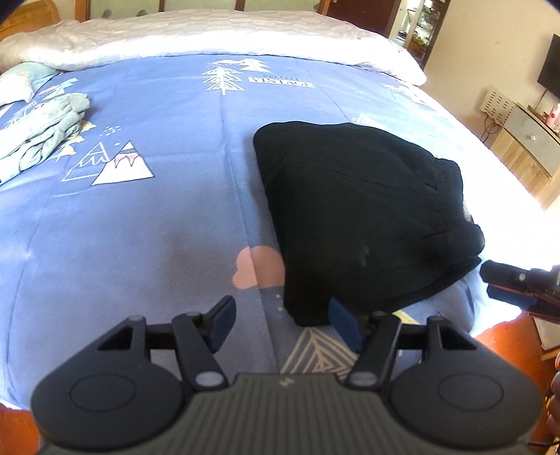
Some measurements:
Say the depth of the blue patterned bedsheet located at (140, 228).

229 millimetres

Tell which is farther away: the white quilt located at (210, 35) or the spot at pixel (456, 226).

the white quilt located at (210, 35)

how far the spot at pixel (306, 303) from the spot at pixel (415, 103)

807 millimetres

